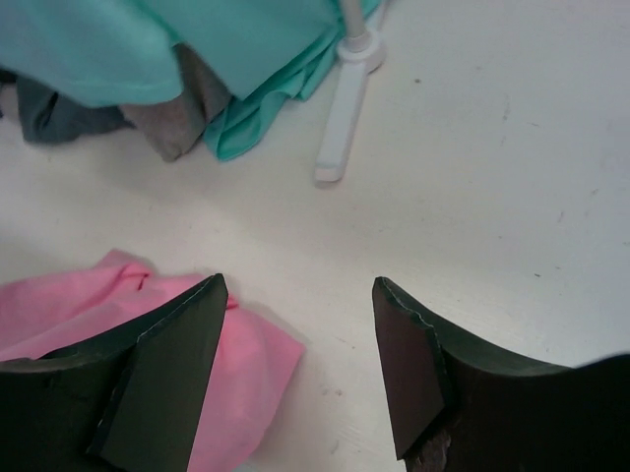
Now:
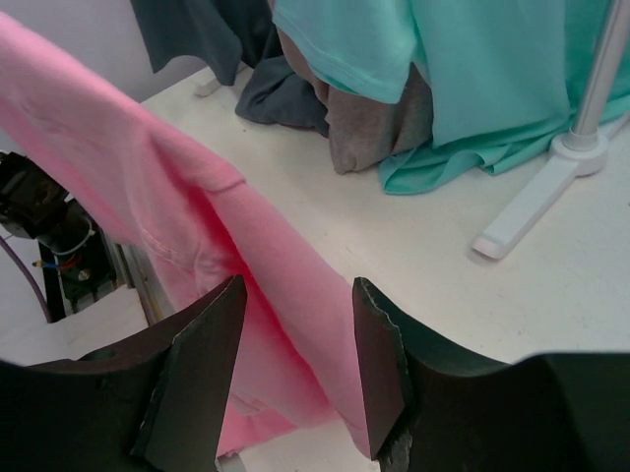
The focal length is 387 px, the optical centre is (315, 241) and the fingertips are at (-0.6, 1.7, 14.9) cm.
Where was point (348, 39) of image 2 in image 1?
[96, 60]
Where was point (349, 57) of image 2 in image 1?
[108, 75]
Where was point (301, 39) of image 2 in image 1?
[48, 76]
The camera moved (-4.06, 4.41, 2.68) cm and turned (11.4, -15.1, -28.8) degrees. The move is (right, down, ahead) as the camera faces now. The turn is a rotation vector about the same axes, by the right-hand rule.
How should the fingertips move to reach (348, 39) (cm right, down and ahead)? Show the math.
Same point in image 1: (96, 60)
Lens distortion: small
With the camera's turn undone = (96, 60) rotated by (-11.4, 15.1, 28.8) degrees = (300, 108)
Disparity in y = 108 - 39 = 69 px
Pixels from centre = 108 - 241 = -133 px
Depth = (focal length * move down - pixels from centre * move ahead) / disparity = (387 * 4.41 - (-133) * 2.68) / 69 = (1706.67 - (-356.44)) / 69 = 2063.11 / 69 = 29.9 cm
Right of the camera = (x - centre x) * depth / focal length = (348 - 315) * 29.9 / 387 = 2.5 cm
Down from the camera = (y - centre y) * depth / focal length = (39 - 241) * 29.9 / 387 = -15.6 cm
From the fingertips = (right, down, depth) - fingertips = (2.5, -15.6, 29.9) - (-0.6, 1.7, 14.9) = (3.1, -17.3, 15.0) cm
Between the fingers? no
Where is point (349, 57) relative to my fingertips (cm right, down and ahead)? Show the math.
Same point in image 1: (108, 75)
Lens distortion: small
With the camera's turn undone = (108, 75) rotated by (-11.4, 15.1, 28.8) degrees = (302, 122)
Disparity in y = 122 - 57 = 65 px
Pixels from centre = 122 - 241 = -119 px
Depth = (focal length * move down - pixels from centre * move ahead) / disparity = (387 * 4.41 - (-119) * 2.68) / 65 = (1706.67 - (-318.92)) / 65 = 2025.59 / 65 = 31.2 cm
Right of the camera ≈ 2.8 cm
Down from the camera ≈ -15.0 cm
From the fingertips = (right, down, depth) - fingertips = (2.8, -15.0, 31.2) - (-0.6, 1.7, 14.9) = (3.4, -16.7, 16.3) cm
Between the fingers? no
